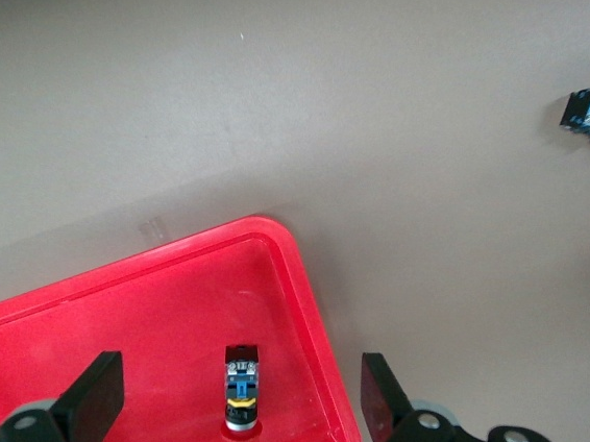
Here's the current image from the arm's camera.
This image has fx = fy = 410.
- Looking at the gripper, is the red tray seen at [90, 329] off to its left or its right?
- Left.
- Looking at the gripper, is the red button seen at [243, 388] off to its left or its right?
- Left.
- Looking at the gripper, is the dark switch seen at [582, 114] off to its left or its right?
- Right.
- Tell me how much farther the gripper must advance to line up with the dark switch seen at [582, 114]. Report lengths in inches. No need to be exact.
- 8 inches.
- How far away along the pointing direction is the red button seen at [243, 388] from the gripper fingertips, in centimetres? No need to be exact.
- 17 centimetres.
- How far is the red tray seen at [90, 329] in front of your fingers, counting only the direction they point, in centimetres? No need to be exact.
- 19 centimetres.
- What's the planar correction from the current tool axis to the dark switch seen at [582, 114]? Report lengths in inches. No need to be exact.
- 11 inches right, 5 inches up.
